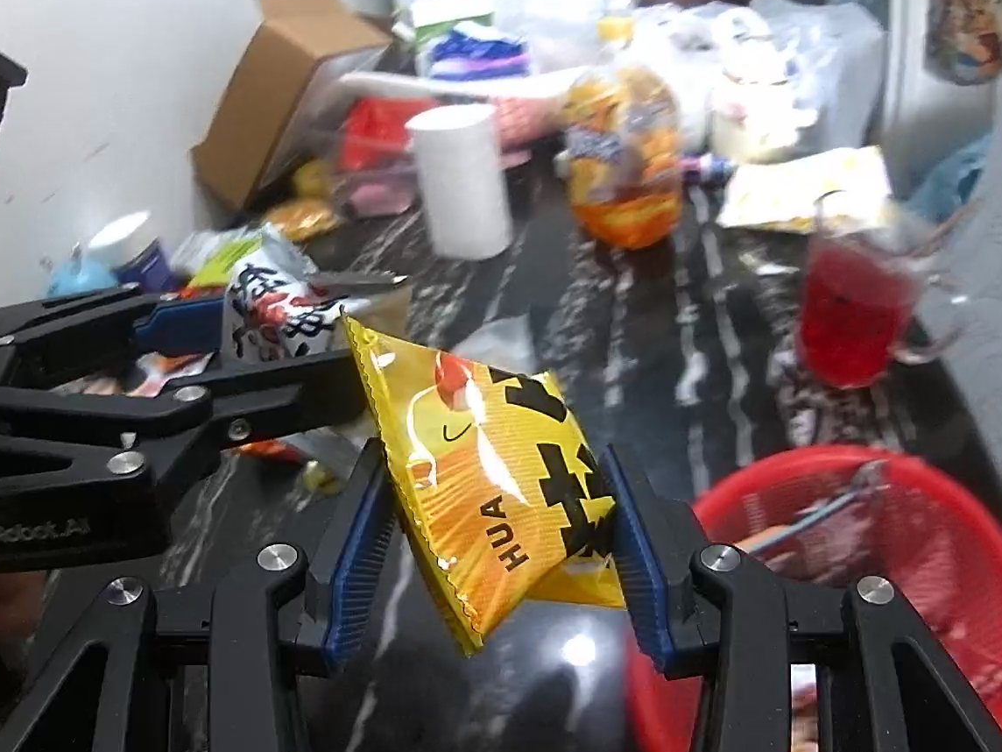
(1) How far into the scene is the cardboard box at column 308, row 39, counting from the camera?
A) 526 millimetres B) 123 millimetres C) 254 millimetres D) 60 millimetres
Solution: A)
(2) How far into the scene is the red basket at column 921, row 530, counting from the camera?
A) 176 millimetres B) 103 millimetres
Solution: A)
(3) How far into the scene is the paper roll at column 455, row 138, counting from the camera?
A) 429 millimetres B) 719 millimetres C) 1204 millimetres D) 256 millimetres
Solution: A)
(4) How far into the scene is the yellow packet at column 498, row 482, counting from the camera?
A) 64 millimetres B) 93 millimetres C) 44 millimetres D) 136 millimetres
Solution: B)
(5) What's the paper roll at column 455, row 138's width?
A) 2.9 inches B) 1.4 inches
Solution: A)
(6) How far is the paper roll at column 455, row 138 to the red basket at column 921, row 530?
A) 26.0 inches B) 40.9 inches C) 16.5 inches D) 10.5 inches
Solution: C)
